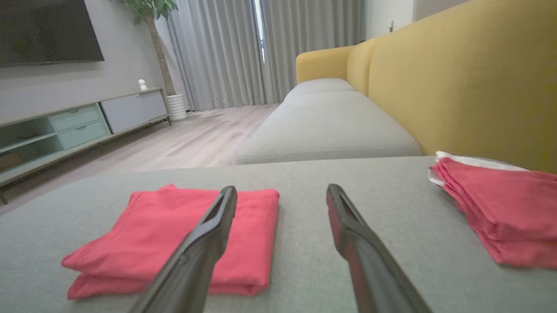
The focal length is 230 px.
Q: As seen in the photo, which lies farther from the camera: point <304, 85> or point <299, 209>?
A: Point <304, 85>
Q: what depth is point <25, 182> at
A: Roughly 1.68 m
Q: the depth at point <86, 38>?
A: Roughly 2.23 m
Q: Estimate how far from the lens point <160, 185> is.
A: Roughly 0.43 m
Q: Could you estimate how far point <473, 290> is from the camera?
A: Roughly 0.17 m
